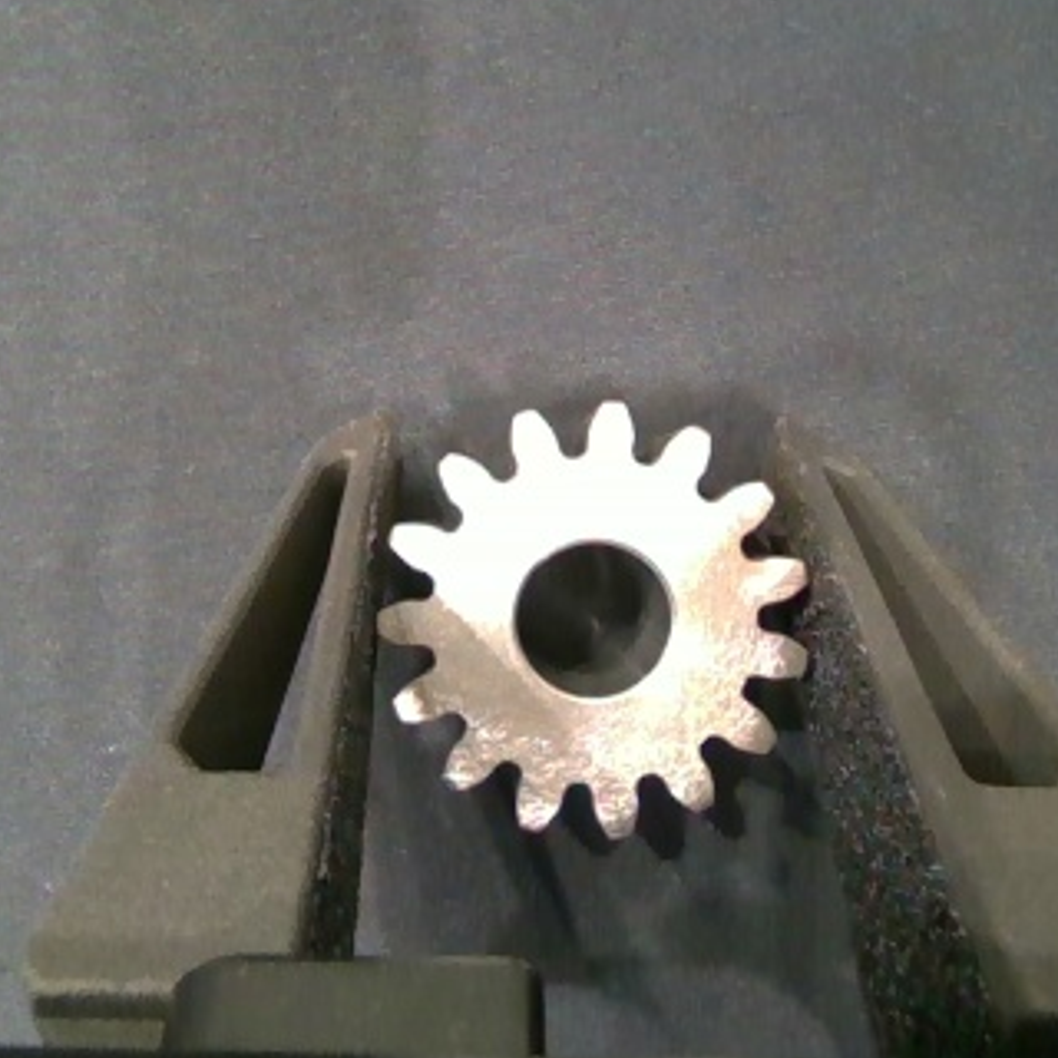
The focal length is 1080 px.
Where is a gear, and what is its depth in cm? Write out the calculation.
Location: (652, 676)
Opposite edges: (593, 418), (593, 805)
Apparent size = 805 − 418 = 387 px
True size ≈ 3.7 cm
Distance from the camera = focal length × true size / apparent size = 1080 × 3.7 / 387 = 10.3 cm
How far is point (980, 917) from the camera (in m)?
0.068
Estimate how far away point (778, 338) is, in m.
0.130
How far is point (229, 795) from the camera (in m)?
0.074
